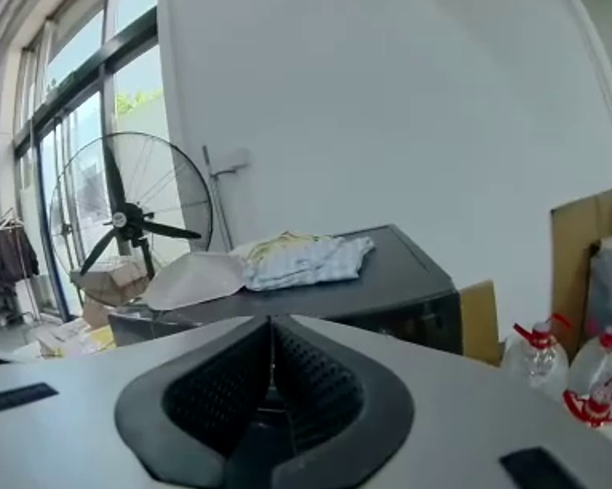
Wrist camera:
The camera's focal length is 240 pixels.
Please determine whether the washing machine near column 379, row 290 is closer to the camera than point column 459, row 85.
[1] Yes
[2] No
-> 1
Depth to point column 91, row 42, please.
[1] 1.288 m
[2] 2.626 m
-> 1
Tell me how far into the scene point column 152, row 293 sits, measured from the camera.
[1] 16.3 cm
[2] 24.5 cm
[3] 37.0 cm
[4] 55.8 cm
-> 3
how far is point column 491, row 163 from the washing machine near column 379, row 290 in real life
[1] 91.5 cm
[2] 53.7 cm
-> 1
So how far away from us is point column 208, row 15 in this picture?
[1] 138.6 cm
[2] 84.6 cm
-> 2
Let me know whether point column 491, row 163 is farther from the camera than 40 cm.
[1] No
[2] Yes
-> 2
